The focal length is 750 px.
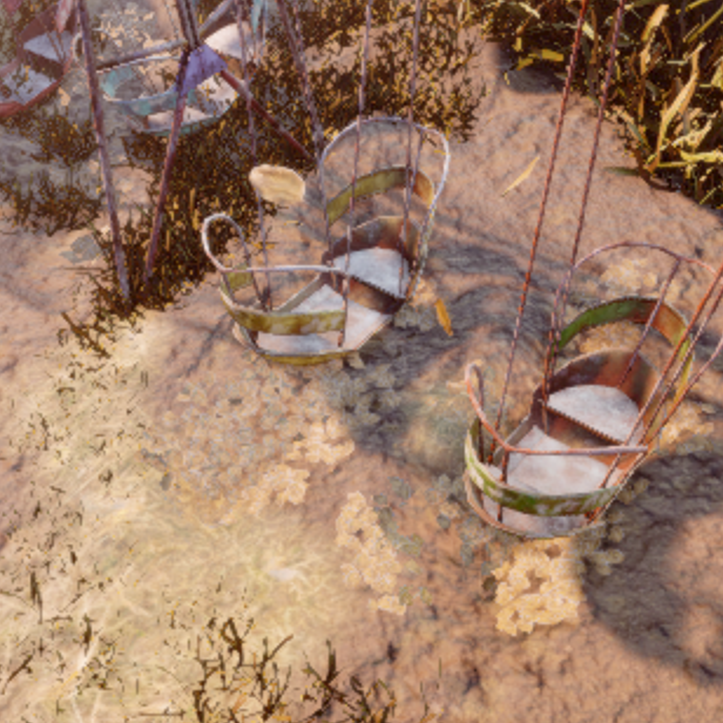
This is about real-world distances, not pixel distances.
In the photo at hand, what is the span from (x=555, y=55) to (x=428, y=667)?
7.29 metres

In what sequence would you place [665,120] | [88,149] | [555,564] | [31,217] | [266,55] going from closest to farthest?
[555,564] → [665,120] → [31,217] → [88,149] → [266,55]

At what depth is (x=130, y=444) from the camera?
6.25 metres

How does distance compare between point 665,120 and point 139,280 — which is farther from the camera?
point 665,120

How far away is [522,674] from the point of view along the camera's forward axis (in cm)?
488

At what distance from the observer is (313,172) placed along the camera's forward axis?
8.77m

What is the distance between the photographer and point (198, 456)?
6250 millimetres

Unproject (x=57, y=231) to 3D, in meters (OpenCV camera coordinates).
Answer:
(-3.45, -1.39, 8.84)

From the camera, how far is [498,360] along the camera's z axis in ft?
22.2

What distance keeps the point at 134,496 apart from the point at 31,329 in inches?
95.8

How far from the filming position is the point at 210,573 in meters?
5.60

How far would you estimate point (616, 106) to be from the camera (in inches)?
369

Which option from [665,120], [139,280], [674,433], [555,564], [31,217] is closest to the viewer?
[555,564]

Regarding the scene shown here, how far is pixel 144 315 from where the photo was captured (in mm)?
7330

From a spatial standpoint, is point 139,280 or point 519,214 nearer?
point 139,280

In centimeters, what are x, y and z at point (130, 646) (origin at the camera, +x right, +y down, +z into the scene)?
(-163, 202, 499)

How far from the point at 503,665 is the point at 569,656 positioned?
466 mm

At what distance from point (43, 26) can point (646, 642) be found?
9.63m

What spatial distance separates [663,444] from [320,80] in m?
6.58

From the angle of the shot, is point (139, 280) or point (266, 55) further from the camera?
point (266, 55)

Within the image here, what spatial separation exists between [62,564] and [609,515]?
430cm

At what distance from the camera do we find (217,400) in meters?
6.63

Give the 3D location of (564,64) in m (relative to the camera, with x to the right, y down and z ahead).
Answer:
(2.40, -3.40, 9.71)
